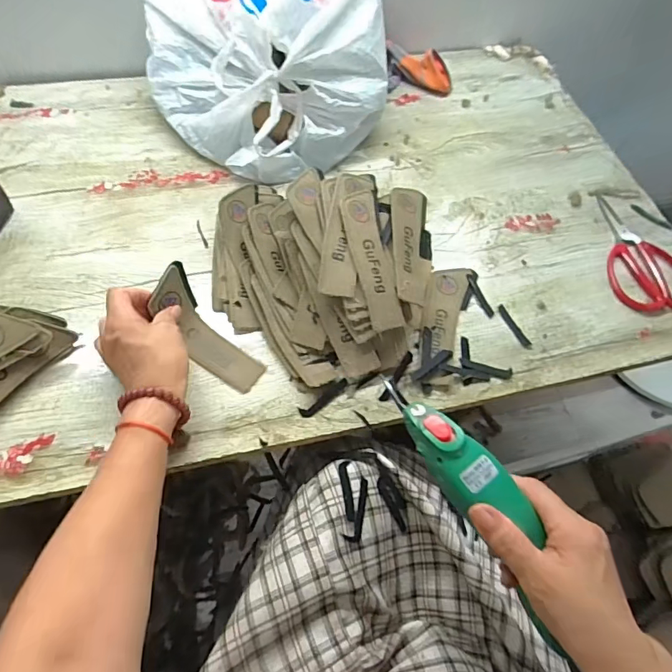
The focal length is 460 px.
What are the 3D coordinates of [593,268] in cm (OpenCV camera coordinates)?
(32.1, -8.3, 57.2)

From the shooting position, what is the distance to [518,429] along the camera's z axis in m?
1.048

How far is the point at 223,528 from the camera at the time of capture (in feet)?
2.846

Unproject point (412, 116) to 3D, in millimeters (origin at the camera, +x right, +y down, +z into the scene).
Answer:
(117, -336, 704)

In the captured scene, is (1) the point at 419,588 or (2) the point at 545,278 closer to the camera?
(1) the point at 419,588

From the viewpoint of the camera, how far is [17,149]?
0.613 m

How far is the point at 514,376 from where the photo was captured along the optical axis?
0.486 metres

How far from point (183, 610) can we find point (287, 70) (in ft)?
2.800

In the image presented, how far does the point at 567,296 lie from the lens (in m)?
0.549

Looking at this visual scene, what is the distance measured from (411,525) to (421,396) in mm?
125

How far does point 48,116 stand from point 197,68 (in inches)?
9.15

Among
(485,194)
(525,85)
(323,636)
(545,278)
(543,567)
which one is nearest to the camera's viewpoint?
(543,567)

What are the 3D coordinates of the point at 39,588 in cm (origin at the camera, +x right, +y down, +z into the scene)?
(-17.6, 15.0, 27.3)

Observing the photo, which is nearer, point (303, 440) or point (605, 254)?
point (303, 440)

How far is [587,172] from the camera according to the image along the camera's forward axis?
661 mm

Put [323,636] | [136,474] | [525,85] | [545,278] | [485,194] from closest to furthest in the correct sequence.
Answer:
[136,474], [323,636], [545,278], [485,194], [525,85]

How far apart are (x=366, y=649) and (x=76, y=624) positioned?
22.9 cm

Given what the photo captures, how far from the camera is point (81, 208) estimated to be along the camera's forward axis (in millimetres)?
564

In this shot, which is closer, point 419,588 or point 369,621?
point 369,621

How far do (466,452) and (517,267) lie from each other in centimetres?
31.9

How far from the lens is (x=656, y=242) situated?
1.986 feet

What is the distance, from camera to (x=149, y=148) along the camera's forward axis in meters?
0.629

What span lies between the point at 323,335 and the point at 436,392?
0.129m
